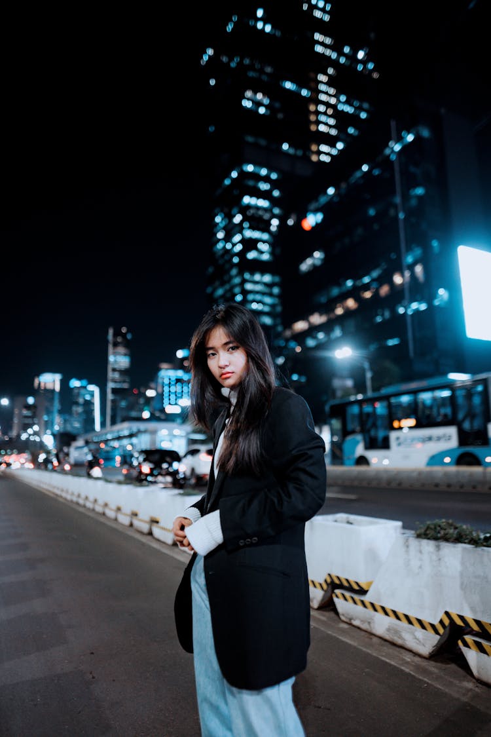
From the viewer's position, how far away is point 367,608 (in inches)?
166

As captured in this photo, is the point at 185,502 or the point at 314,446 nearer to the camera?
the point at 314,446

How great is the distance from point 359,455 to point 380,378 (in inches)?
994

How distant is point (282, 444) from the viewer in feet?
5.52

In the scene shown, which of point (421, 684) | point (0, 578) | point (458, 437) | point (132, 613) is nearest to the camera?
point (421, 684)

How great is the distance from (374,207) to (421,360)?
28959 mm

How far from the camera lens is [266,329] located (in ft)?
6.72

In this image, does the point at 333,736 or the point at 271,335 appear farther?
the point at 333,736

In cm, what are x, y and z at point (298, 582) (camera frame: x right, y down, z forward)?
(19, 75, 166)

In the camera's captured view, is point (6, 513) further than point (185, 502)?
Yes

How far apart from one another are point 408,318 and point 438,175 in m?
20.7

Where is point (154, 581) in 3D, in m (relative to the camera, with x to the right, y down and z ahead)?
(-1.18, 2.76, 6.14)

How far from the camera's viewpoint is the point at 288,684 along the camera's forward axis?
1614 millimetres

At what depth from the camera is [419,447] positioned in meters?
20.0

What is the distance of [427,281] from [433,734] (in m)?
63.7

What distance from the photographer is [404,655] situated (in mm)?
3709

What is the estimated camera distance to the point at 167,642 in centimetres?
407

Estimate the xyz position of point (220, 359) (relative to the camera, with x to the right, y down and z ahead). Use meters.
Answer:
(-0.10, -0.04, 1.90)

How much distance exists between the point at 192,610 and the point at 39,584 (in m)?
5.09

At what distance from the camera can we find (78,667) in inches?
141

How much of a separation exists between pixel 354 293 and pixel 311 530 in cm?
7537

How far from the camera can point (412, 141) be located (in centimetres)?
6794

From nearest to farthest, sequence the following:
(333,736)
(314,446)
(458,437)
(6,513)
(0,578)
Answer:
(314,446), (333,736), (0,578), (6,513), (458,437)
